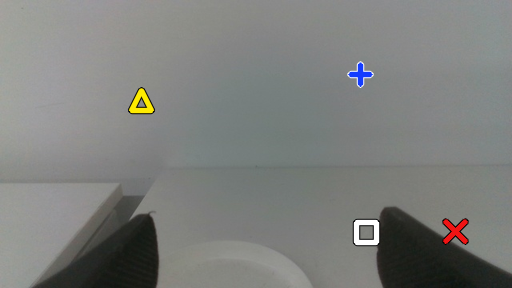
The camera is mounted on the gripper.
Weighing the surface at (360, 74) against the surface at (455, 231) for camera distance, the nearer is the surface at (455, 231).
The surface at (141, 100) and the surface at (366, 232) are 421 mm apart.
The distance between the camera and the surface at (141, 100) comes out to 629 mm.
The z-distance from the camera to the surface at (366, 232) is 472 mm.
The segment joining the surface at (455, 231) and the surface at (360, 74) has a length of 277 mm.
